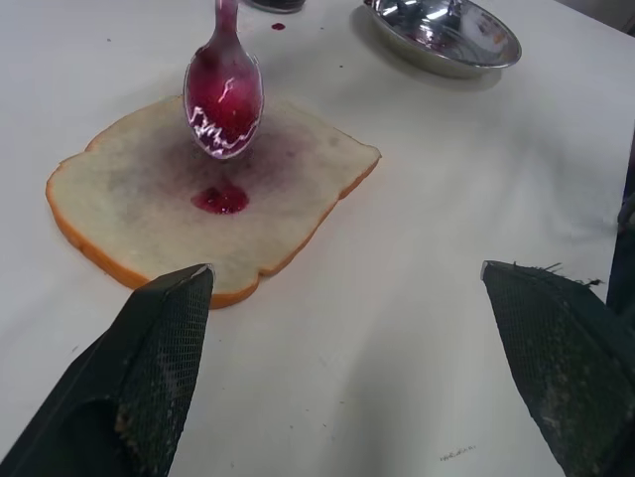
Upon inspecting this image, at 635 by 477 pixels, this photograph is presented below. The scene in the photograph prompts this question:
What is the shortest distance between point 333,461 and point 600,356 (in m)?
0.09

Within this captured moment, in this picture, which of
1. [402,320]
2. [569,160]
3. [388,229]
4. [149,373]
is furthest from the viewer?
[569,160]

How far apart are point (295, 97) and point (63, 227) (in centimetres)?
15.4

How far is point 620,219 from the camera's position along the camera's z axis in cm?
25.1

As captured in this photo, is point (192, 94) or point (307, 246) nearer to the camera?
point (192, 94)

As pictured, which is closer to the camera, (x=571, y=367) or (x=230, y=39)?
(x=571, y=367)

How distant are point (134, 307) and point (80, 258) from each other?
0.09 m

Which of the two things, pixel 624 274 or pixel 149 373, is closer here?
pixel 149 373

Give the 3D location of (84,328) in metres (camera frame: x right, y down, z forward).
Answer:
(-0.079, 0.029, 0.132)

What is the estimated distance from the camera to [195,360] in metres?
0.09

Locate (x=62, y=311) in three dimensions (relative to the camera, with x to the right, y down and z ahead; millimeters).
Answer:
(-88, 23, 134)

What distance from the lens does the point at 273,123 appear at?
20.9 cm

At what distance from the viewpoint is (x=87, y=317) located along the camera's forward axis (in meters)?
0.14

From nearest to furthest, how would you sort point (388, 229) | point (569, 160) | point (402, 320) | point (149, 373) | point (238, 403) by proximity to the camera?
point (149, 373), point (238, 403), point (402, 320), point (388, 229), point (569, 160)

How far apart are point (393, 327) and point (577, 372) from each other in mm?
99

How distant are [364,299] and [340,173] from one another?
0.07 metres

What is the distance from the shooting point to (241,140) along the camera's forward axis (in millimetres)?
145

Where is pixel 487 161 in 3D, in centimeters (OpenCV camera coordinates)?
(11.2, -5.4, 25.5)

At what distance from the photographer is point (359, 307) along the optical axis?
0.17 m

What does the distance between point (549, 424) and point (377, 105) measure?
23.0 cm

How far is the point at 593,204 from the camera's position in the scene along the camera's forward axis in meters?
0.26

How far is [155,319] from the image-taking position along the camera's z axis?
0.07 meters

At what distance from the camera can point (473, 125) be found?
0.28 meters
